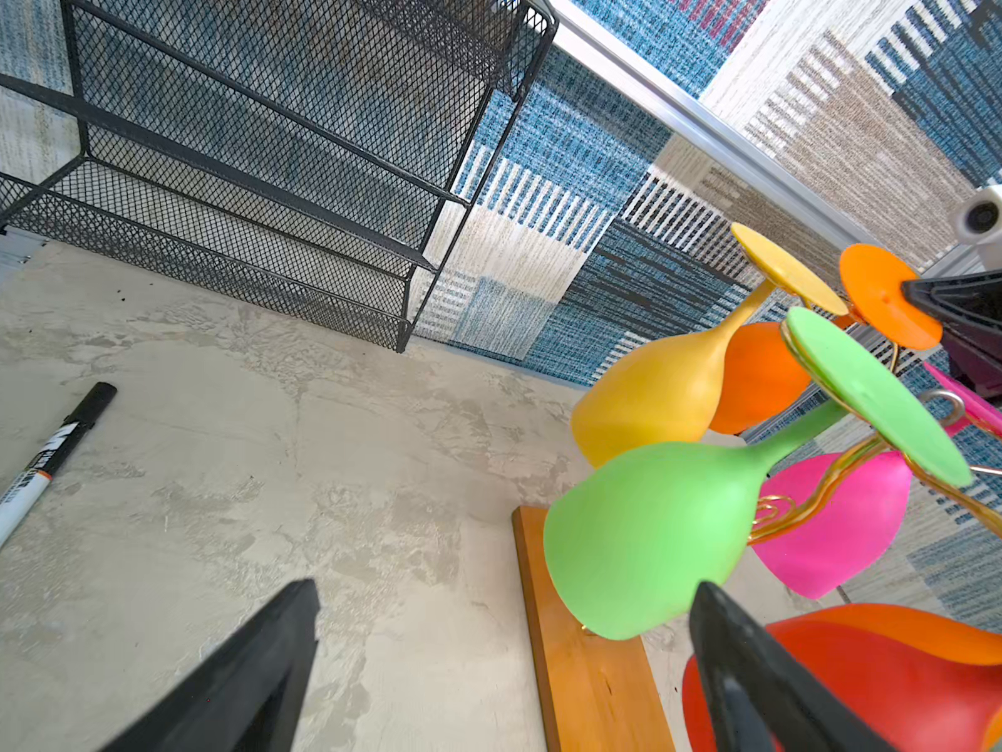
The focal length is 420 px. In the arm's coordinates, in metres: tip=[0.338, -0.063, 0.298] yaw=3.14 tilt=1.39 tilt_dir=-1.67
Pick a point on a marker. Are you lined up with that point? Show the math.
Marker: at (18, 502)
Going straight down, the gripper lands: below the image
Error right in the image ≈ -0.213 m
Error up in the image ≈ 0.125 m
Image right, in the arm's axes = (cos(yaw), sin(yaw)) = (cos(3.14), sin(3.14)) = (-1.000, 0.002)
Image up, in the arm's axes = (-sin(yaw), cos(yaw)) = (-0.002, -1.000)
Move = error right × image right + error up × image up = -0.213 × (-1.000, 0.002) + 0.125 × (-0.002, -1.000) = (0.213, -0.125) m
New position = tip + move = (0.338, -0.063) + (0.213, -0.125) = (0.551, -0.188) m
Length of the move = √(0.213² + (-0.125)²) = 0.247 m
Lined up (within 0.02 m)? 0.247 ≥ 0.02, so no
